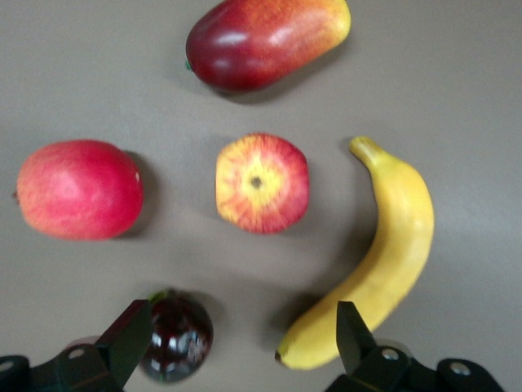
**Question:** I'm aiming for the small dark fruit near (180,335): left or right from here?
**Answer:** left

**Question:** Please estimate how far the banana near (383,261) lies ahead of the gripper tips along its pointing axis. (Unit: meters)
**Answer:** 0.071 meters

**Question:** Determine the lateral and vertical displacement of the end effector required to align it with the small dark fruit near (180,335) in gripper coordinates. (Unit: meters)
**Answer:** 0.048 meters left, 0.038 meters down

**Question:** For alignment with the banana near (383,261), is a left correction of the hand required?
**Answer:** no

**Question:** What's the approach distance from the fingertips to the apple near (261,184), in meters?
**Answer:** 0.045 meters

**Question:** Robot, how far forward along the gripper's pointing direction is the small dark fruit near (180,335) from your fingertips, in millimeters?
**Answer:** 54 millimeters

